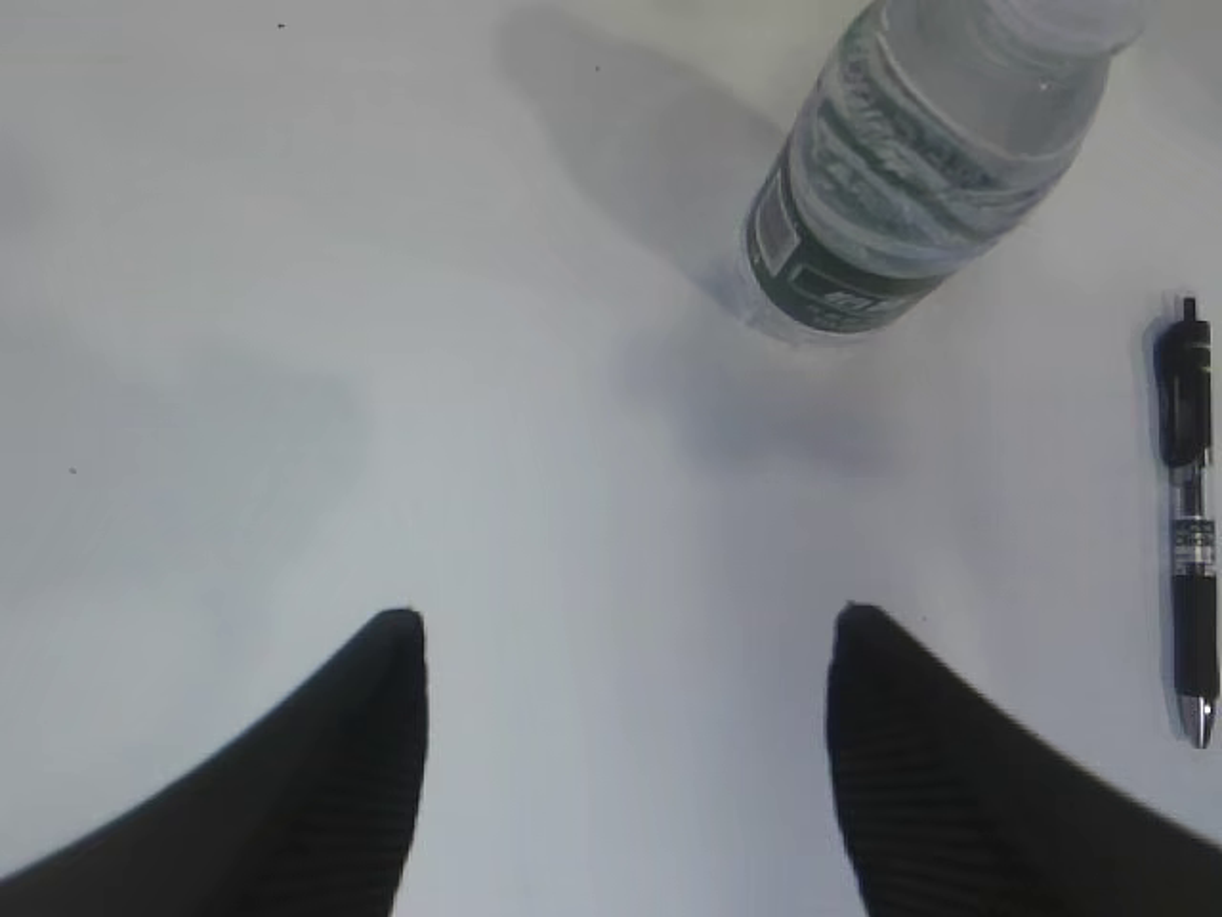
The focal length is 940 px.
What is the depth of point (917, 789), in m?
0.091
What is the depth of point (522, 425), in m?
0.291
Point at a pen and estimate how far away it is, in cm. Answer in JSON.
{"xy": [1180, 352], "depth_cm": 30.3}
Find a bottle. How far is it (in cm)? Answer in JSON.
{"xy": [948, 113], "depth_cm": 18.0}
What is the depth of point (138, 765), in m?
0.270
